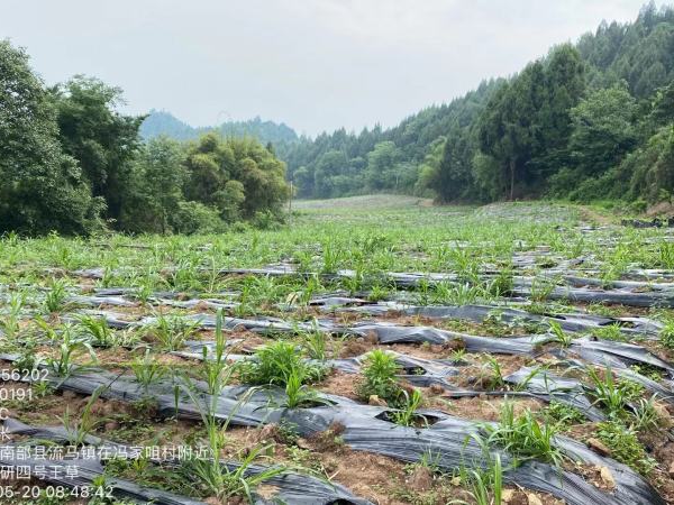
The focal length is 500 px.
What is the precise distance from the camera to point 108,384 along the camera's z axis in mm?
2300

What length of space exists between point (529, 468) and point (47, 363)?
7.30ft

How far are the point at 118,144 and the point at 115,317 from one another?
49.7ft

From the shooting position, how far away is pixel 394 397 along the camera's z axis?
2.26 m

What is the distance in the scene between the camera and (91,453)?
1822 mm

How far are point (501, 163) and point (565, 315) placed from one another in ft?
118

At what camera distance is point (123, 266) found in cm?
583

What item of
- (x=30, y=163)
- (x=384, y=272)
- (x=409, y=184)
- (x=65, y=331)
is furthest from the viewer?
(x=409, y=184)

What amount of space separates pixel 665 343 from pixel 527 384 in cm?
107

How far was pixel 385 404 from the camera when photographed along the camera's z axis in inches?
85.8

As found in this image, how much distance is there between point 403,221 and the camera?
2863 cm

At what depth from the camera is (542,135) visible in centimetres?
3412

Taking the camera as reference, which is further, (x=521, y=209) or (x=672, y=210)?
(x=521, y=209)

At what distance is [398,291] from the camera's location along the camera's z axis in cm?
430

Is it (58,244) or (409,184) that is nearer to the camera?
(58,244)

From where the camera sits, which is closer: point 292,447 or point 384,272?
point 292,447

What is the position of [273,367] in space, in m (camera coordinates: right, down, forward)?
(-0.30, 0.54, 2.36)

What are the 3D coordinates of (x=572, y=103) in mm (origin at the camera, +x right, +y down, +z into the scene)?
(16005, -10108, 33442)

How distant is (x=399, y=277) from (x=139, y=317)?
228 cm

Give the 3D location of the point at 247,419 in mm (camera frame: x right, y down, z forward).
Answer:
(-366, 688, 2068)

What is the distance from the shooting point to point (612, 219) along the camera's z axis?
1716 centimetres

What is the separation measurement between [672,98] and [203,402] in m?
30.1

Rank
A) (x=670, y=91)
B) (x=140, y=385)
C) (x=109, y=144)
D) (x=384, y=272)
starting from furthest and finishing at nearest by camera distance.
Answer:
(x=670, y=91) → (x=109, y=144) → (x=384, y=272) → (x=140, y=385)
